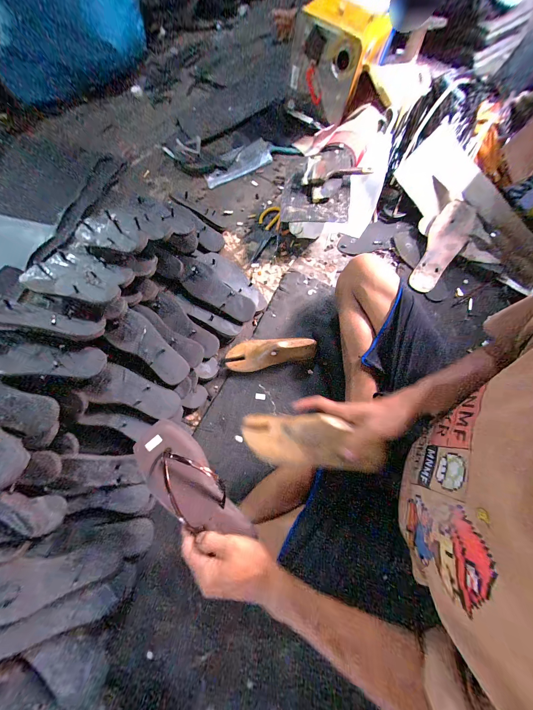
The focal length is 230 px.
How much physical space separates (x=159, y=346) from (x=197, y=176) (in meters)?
0.69

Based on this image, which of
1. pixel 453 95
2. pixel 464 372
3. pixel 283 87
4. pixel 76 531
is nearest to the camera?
pixel 464 372

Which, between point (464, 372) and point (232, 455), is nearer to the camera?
point (464, 372)

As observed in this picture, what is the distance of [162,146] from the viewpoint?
895 mm

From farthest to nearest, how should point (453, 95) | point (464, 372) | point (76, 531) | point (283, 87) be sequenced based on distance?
point (283, 87)
point (453, 95)
point (76, 531)
point (464, 372)

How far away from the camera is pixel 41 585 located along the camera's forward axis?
420 millimetres

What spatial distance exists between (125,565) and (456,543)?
0.60 m

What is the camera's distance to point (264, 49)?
0.70 meters

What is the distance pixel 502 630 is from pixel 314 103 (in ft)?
4.07

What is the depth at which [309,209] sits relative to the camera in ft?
2.00

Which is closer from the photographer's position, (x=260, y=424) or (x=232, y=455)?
(x=260, y=424)

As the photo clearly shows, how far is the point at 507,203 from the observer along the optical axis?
606mm

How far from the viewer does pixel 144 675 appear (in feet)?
1.45

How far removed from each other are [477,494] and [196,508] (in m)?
0.35

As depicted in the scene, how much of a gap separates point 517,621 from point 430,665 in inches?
6.03

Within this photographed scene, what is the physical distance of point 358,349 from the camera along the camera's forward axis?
0.50 meters

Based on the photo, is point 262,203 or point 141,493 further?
point 262,203

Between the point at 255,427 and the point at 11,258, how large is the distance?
112.3cm

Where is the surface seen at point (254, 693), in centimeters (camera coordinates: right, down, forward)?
(-2.5, 66.0, 45.4)

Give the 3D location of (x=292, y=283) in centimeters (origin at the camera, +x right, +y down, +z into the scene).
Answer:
(7.3, -20.6, 66.3)

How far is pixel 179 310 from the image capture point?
613 mm

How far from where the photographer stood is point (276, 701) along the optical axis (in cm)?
45.4

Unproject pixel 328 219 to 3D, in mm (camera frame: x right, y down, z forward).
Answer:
(161, -356, 607)
